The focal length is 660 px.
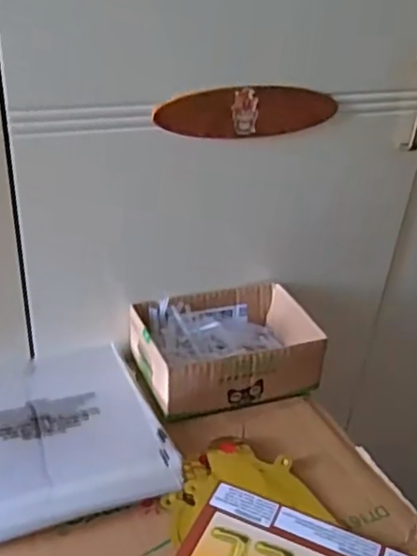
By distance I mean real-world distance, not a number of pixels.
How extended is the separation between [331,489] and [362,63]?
1.501 feet

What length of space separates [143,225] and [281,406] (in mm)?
255

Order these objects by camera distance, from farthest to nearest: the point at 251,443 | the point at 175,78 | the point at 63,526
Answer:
the point at 175,78 > the point at 251,443 > the point at 63,526

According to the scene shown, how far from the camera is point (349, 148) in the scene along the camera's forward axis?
76.6 centimetres

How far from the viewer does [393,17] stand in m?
0.723

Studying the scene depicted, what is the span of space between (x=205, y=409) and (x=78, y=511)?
17.0cm

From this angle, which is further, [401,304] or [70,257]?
[401,304]

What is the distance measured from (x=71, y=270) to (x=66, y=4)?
0.283m

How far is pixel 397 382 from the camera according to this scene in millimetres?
1695

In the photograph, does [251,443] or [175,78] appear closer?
[251,443]

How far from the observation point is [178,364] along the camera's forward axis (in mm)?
645

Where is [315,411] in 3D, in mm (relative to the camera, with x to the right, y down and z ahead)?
(115, 144, 699)

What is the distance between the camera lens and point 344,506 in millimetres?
588

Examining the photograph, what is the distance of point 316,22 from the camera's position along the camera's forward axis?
29.65 inches

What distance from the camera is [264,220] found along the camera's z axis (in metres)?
0.795

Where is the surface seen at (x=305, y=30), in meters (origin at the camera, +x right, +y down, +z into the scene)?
(0.107, -0.270, 0.759)

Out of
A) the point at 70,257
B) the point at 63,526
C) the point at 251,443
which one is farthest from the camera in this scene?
the point at 70,257

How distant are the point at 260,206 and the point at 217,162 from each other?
0.075 m

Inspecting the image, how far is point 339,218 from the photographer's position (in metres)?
0.802

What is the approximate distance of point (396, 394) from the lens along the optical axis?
5.567 feet

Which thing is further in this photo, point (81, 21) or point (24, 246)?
point (81, 21)

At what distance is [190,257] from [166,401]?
0.198m

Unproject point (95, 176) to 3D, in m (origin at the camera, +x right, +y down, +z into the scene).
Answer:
(-0.118, -0.105, 0.710)
